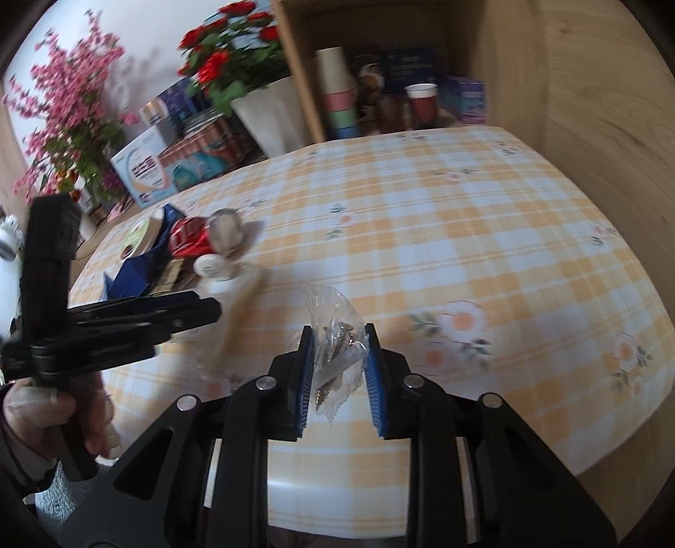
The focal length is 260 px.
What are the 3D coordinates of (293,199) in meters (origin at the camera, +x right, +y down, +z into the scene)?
(-0.066, -0.104, 0.368)

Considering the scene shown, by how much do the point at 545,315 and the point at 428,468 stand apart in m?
0.193

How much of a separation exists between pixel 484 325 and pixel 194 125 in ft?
2.763

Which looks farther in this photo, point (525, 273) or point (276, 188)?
point (276, 188)

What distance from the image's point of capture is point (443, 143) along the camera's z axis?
39.9 cm

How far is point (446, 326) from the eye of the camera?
0.184 meters

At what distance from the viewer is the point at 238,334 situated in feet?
0.739

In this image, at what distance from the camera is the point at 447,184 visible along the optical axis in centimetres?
31.0

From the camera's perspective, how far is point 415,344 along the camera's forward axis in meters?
0.181

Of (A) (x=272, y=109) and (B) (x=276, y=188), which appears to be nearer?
(B) (x=276, y=188)

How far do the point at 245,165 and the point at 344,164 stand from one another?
0.330 metres

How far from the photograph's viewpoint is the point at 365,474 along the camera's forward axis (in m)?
0.127

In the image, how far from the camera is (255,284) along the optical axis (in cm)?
26.1

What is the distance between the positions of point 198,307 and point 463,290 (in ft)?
0.684

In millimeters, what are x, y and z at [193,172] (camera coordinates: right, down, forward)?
(-371, -252, 560)

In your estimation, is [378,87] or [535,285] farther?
[378,87]

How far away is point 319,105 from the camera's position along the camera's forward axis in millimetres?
467
